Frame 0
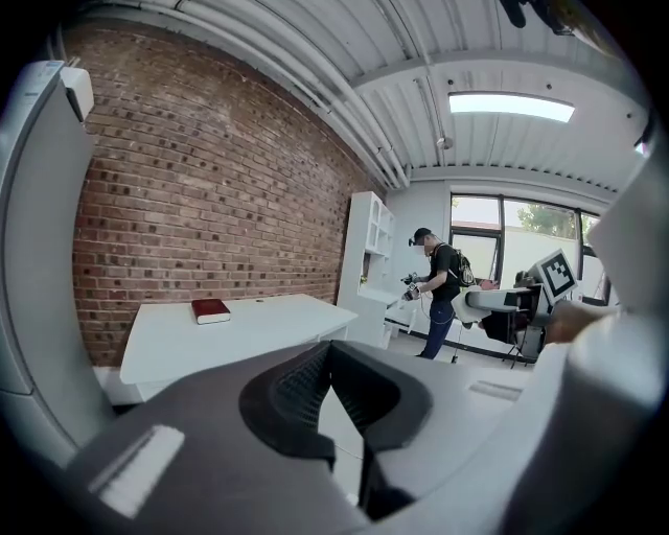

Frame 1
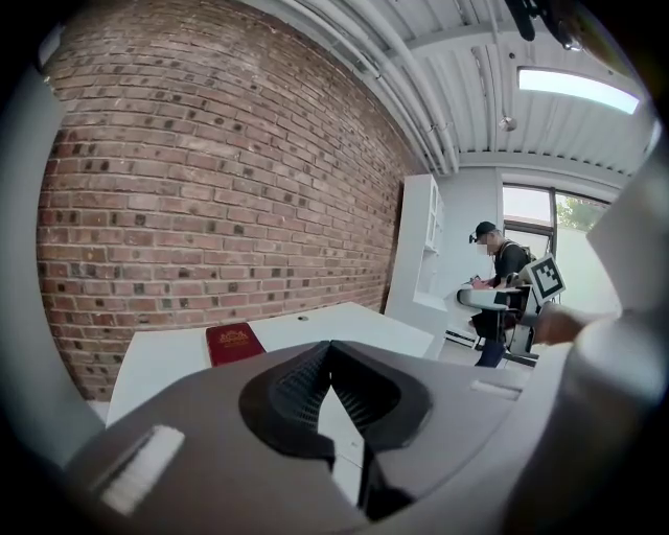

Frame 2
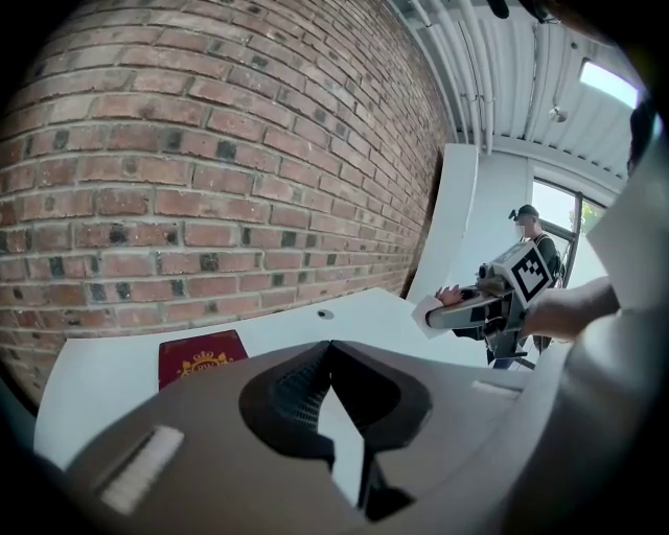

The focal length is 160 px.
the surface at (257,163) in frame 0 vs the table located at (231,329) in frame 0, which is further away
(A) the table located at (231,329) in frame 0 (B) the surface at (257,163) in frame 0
B
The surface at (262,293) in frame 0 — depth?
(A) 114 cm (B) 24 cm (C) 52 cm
A
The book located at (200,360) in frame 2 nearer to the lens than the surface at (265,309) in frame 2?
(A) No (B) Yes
B
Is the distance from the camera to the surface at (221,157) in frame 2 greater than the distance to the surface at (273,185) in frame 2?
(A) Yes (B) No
B
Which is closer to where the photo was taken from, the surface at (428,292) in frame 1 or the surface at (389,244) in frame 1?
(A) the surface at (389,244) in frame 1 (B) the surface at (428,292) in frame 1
A
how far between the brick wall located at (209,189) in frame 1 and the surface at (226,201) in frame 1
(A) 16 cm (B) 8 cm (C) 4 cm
B
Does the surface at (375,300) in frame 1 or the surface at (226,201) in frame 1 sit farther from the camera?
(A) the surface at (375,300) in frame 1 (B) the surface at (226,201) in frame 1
A
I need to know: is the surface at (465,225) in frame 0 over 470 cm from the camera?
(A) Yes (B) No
B
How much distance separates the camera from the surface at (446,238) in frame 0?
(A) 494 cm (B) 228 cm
B
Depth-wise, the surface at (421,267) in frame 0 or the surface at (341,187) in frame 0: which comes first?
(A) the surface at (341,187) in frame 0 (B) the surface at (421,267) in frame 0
A
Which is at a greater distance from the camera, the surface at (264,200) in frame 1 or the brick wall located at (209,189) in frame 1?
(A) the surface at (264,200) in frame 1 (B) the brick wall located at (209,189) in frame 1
A
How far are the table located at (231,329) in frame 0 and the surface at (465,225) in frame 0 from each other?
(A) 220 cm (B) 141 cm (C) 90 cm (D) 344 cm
D
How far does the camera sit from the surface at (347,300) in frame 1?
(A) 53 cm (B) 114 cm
B
